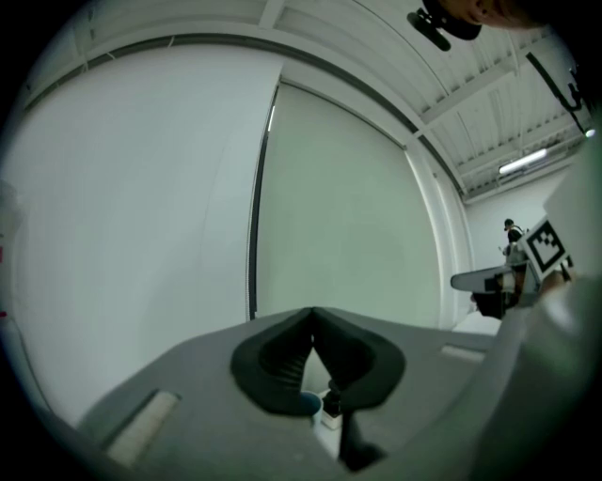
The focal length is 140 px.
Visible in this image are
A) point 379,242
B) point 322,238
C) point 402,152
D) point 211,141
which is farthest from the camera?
point 402,152

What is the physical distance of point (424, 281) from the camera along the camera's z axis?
0.900m

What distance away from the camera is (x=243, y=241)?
32.4 centimetres

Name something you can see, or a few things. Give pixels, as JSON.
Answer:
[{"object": "cup", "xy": [310, 400]}]

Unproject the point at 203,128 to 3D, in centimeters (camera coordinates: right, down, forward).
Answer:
(-33.4, -37.0, 34.1)

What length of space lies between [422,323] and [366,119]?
1.980 m

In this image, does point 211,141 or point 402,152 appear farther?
point 402,152

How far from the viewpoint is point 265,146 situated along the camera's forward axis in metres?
0.556

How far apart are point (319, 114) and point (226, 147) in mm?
854

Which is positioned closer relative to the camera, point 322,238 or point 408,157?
point 322,238

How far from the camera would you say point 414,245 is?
3.021 feet

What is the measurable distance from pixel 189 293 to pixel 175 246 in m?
0.112

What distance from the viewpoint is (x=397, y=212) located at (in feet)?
2.971

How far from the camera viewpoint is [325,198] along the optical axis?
627mm

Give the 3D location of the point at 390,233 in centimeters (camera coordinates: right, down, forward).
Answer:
(53.6, -3.4, 79.8)

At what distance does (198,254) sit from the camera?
27.9 centimetres

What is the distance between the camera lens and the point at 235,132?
0.384 m

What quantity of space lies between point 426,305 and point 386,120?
6.308ft
